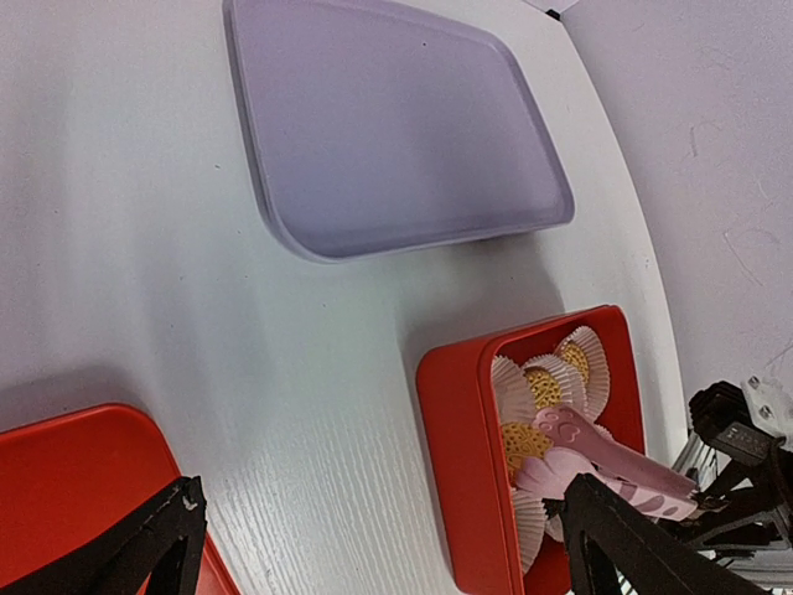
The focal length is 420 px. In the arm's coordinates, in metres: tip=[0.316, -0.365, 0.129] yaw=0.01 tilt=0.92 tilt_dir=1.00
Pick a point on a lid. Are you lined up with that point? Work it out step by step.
Lid: at (394, 124)
Spot straight below the gripper: (240, 456)
Error right in the picture ≈ 0.084 m
Error up in the picture ≈ 0.218 m
Picture right, in the arm's axes = (cos(yaw), sin(yaw)) = (cos(0.01), sin(0.01)) = (1.000, 0.010)
Picture up, in the arm's axes = (-sin(yaw), cos(yaw)) = (-0.010, 1.000)
Move = error right * picture right + error up * picture up = 0.084 * (1.000, 0.010) + 0.218 * (-0.010, 1.000) = (0.082, 0.219) m
Target = tip + move = (0.316, -0.365) + (0.082, 0.219) = (0.398, -0.146) m
Distance to move = sqrt(0.082^2 + 0.219^2) = 0.234 m
Lined up (within 0.02 m)? 0.234 >= 0.02, so no
